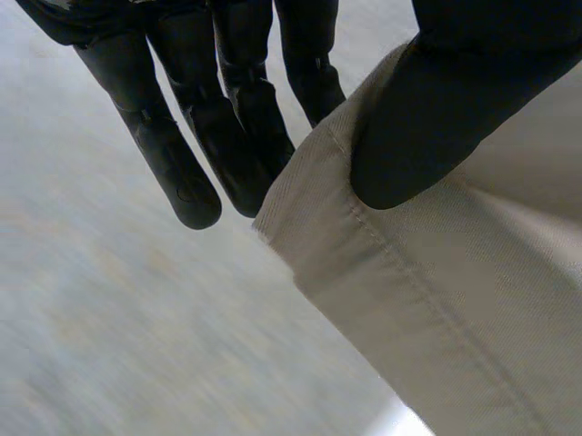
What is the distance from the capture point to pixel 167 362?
0.501 metres

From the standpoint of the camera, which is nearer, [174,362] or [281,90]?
[174,362]

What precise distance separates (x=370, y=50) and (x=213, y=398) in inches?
24.38

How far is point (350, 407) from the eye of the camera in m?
0.527

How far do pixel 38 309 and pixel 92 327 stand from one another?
0.076 metres

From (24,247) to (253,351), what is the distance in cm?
35.5

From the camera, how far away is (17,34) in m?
0.539

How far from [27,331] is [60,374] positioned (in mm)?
73

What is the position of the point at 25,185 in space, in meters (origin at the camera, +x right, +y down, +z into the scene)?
(-0.383, -0.051, 0.509)

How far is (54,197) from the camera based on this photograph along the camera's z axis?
0.512 metres

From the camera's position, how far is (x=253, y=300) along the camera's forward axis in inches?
20.92

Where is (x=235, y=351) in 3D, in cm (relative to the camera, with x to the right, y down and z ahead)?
(-8.1, 19.0, 51.6)

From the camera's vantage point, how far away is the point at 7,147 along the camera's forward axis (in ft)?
1.684

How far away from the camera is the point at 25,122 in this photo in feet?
1.713

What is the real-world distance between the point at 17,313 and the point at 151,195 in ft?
0.780

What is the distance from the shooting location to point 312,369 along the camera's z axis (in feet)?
1.732

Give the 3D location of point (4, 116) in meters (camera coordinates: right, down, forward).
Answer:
(-0.422, -0.153, 0.519)

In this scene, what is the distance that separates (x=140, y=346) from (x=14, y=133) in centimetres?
36.2

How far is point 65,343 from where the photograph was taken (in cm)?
48.5

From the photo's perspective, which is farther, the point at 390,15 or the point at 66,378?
the point at 390,15
